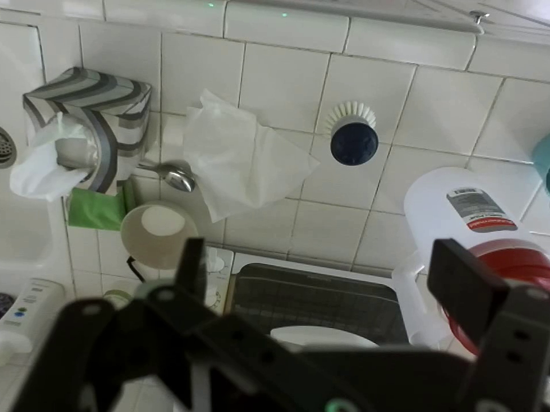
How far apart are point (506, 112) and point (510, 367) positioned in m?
0.587

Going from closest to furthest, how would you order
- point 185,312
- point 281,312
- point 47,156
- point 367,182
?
point 185,312, point 47,156, point 367,182, point 281,312

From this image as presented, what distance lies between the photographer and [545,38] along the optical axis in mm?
548

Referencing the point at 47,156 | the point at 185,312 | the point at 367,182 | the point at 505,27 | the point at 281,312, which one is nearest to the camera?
the point at 185,312

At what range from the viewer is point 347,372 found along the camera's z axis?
0.090 m

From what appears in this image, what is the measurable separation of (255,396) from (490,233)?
0.467 m

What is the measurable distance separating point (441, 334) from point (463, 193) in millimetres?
181

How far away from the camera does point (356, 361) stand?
0.094 meters

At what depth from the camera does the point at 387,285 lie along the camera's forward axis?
69.0cm

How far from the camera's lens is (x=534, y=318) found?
0.106m

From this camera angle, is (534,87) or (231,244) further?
(231,244)

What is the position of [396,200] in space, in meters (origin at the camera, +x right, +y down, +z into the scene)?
(0.185, -0.008, 0.664)

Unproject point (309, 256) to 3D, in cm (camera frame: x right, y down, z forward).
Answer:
(5.7, 8.7, 72.8)

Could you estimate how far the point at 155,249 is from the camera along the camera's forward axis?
678 mm

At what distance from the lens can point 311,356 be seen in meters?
0.094

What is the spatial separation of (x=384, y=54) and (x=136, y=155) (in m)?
0.360

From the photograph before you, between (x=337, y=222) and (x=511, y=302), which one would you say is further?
(x=337, y=222)

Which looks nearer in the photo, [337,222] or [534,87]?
[534,87]

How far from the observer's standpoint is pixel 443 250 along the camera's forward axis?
15.5 centimetres

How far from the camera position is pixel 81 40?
21.95 inches

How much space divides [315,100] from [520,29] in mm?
262

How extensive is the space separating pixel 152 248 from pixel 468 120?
1.661ft

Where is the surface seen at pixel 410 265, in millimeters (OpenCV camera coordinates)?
(192, 85, 618)
